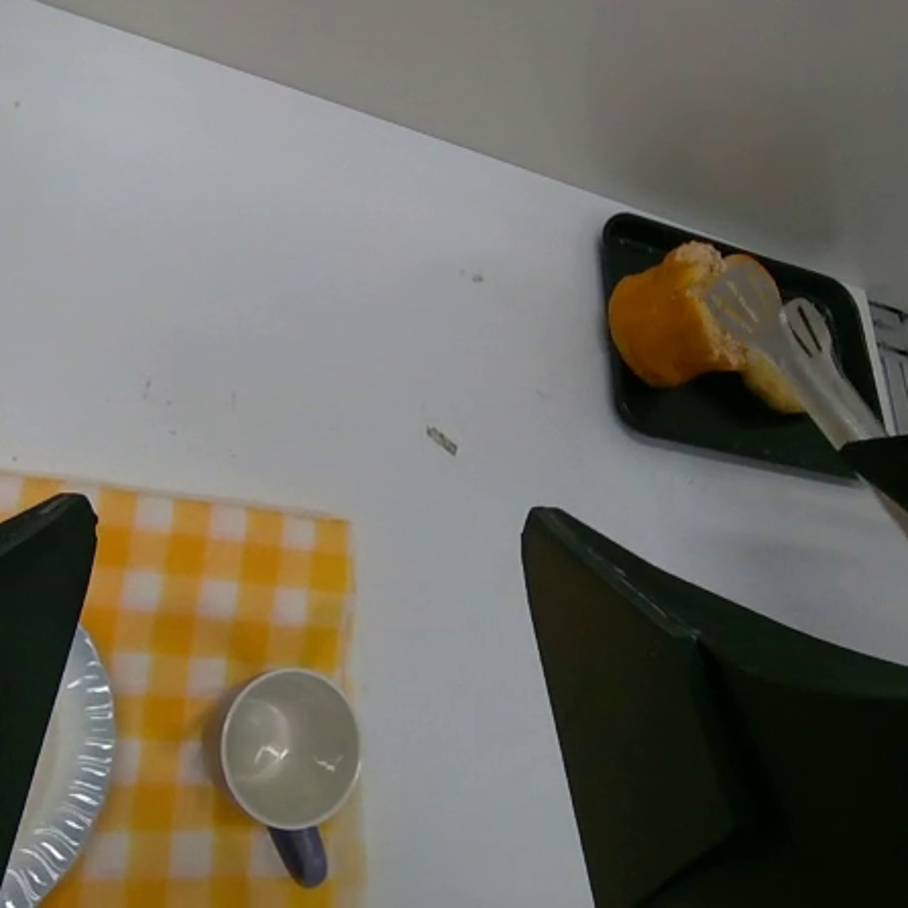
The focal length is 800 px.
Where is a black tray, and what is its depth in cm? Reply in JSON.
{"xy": [713, 414], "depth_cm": 77.5}
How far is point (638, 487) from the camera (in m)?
0.711
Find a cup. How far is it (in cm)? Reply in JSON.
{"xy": [279, 733], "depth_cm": 49.1}
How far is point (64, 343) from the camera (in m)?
0.567
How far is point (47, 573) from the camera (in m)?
0.129
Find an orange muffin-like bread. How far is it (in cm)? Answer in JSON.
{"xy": [668, 336], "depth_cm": 69.1}
